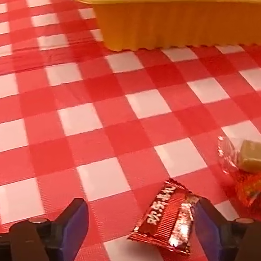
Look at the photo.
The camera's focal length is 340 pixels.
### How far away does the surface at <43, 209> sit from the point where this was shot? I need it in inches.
Roughly 7.6 inches from the viewpoint.

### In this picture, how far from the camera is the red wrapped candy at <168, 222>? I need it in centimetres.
17.5 centimetres or so.

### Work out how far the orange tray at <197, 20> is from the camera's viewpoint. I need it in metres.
I'd say 0.282 metres.

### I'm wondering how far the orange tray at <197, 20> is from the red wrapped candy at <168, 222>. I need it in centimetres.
About 18.6 centimetres apart.

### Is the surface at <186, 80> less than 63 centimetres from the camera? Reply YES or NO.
YES.

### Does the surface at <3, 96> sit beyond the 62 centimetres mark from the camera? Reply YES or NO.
NO.

